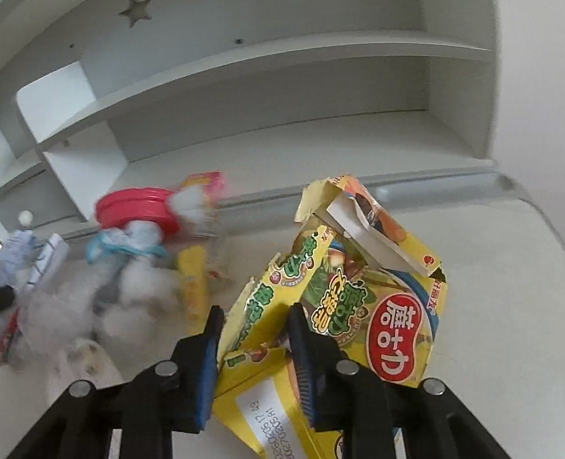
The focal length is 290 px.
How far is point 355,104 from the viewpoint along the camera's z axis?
368 mm

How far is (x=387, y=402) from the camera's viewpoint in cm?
6.0

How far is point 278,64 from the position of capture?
20.6 cm

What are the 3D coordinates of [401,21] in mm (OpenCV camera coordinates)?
(162, -274, 281)

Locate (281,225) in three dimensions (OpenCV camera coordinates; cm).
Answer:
(-0.1, -0.3, 23.7)

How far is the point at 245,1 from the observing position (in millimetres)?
272

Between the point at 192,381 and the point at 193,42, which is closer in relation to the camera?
the point at 192,381

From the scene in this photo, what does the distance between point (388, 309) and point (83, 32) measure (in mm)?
476

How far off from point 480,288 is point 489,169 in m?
0.161

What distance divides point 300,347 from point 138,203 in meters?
0.171

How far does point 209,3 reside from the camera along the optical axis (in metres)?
0.269

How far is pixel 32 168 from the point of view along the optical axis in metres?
0.248

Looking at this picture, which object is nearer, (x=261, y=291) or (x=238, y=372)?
(x=238, y=372)

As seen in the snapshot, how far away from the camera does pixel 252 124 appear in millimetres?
389

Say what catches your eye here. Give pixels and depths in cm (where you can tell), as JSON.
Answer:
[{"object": "desk", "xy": [512, 336]}, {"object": "crumpled paper", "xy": [20, 260], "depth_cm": 17.8}, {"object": "torn yellow cardboard snack box", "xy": [329, 312]}]

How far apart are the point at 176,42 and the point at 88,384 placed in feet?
1.269

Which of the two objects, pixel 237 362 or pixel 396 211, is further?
pixel 396 211

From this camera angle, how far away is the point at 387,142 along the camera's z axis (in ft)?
1.016
